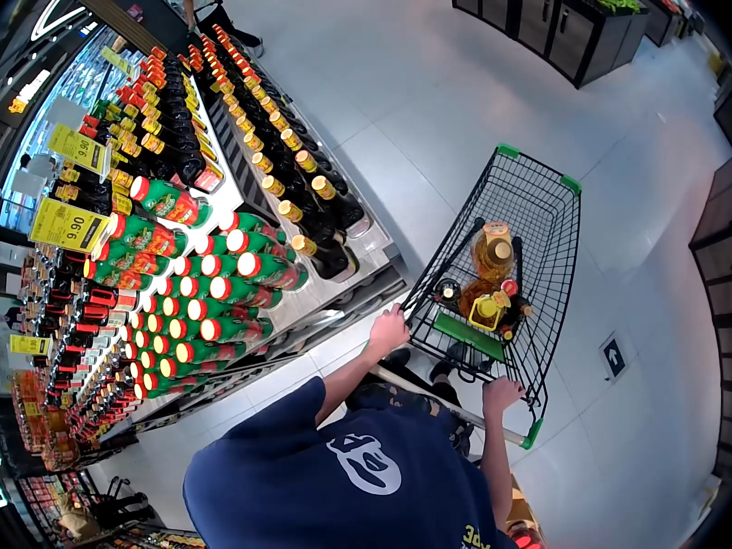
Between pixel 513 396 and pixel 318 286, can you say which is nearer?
pixel 513 396

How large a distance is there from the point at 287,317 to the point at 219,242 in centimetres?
29.6

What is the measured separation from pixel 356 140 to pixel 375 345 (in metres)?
1.620

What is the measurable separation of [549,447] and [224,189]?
223.8cm

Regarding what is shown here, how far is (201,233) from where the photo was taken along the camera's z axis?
0.651 m

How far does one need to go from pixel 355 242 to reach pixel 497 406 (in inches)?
22.36

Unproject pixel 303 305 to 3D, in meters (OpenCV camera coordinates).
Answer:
(-0.180, 0.090, 0.802)

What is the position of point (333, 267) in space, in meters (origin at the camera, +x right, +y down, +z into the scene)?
(-0.073, -0.015, 0.637)

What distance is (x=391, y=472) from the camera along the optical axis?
249 millimetres

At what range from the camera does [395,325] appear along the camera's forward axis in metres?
0.663

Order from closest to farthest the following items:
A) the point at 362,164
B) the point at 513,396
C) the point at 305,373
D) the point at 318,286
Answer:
1. the point at 513,396
2. the point at 318,286
3. the point at 305,373
4. the point at 362,164

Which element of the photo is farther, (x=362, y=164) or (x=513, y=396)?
(x=362, y=164)

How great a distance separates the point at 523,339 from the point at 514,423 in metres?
0.346

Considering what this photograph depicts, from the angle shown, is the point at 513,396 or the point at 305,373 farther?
the point at 305,373

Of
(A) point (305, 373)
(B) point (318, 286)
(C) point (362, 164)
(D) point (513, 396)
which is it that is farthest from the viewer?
(C) point (362, 164)

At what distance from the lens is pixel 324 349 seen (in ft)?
5.380

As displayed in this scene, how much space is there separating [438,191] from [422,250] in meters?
0.380

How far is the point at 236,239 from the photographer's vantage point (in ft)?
1.992

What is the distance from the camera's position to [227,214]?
634 mm

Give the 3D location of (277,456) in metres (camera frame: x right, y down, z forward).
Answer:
(-0.073, 0.153, 0.193)

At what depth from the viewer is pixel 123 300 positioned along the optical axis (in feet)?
2.169

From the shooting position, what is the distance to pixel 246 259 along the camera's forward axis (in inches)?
23.18

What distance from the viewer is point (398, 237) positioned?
1769 mm
